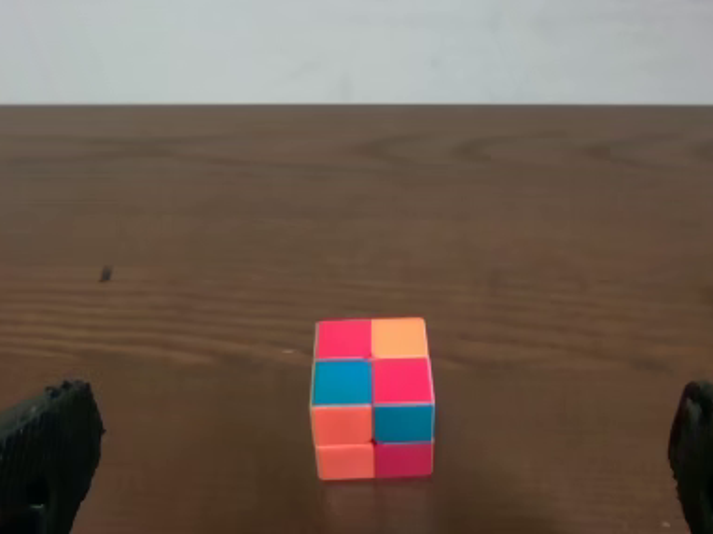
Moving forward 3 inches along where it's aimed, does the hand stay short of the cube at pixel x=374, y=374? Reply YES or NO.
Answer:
YES
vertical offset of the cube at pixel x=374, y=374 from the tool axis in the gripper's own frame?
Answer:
down 4.1 inches
